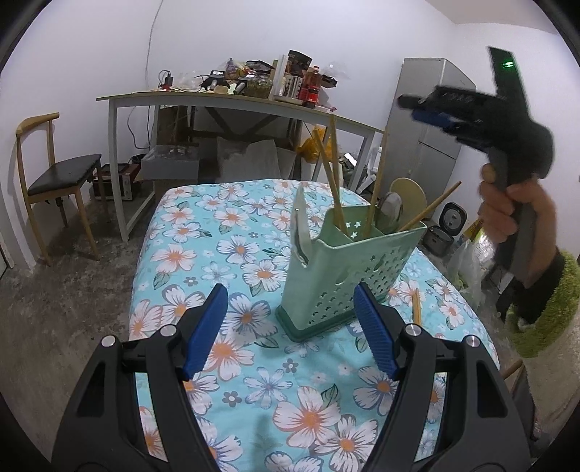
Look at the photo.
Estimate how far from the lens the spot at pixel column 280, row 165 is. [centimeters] 143.8 centimeters
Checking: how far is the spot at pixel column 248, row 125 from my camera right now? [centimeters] 161.8 centimeters
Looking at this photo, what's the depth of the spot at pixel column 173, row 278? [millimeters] 263 millimeters
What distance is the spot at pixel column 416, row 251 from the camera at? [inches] 18.9 inches
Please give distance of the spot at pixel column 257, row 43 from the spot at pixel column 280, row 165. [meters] 1.259 meters
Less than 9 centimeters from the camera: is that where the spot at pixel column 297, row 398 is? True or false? false
